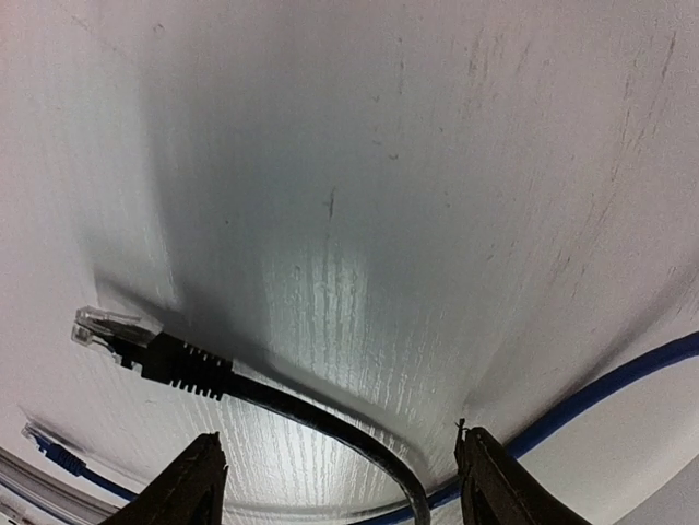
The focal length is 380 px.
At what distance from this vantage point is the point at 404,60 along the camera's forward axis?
0.055 metres

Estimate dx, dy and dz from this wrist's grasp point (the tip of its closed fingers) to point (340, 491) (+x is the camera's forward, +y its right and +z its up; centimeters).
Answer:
(3.8, 0.0, -3.9)

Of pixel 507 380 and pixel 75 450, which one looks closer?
pixel 507 380

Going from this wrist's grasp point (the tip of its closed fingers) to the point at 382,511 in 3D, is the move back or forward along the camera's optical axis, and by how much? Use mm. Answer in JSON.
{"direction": "forward", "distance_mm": 46}

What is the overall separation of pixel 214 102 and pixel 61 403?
0.152 metres

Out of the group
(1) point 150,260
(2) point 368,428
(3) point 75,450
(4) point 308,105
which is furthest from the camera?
(3) point 75,450

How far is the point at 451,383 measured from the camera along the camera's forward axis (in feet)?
0.301

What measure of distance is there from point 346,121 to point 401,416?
80mm

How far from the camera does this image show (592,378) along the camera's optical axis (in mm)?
88

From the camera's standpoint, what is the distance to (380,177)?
2.60 inches

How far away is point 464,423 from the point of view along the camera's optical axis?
0.101 meters

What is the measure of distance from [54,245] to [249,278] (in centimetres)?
5.9

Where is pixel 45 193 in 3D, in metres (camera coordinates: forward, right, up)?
(0.074, -0.075, 0.018)

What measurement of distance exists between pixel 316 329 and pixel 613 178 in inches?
2.86

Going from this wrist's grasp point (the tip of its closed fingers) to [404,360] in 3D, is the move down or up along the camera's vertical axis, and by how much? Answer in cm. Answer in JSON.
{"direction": "up", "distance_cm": 2.8}

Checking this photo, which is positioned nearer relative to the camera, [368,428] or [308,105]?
[308,105]

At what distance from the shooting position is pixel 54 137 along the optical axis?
66mm

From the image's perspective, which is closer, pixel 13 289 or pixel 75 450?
pixel 13 289

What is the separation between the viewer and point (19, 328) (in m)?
0.105

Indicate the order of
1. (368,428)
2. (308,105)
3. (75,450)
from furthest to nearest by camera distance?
(75,450), (368,428), (308,105)

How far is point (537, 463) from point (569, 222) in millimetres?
98

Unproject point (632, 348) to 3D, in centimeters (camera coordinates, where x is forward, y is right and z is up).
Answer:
(8.1, 8.2, -2.4)

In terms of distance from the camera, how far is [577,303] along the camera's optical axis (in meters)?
0.076

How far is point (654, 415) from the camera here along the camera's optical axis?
0.097m

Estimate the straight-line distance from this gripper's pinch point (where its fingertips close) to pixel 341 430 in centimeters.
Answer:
0.7

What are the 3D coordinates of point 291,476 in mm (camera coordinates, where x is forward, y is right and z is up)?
(128, -19, -82)

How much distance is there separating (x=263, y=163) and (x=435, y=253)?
0.037 metres
